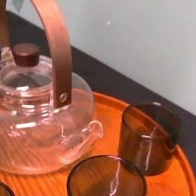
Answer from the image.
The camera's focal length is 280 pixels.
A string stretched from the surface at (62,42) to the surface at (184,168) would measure 0.20m.
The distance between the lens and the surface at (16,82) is 0.29m.
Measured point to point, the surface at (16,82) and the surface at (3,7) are 0.08m apart.
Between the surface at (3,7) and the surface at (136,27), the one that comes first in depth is the surface at (3,7).
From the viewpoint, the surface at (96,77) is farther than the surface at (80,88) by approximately 0.21m.
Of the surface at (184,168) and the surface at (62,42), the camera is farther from the surface at (184,168).
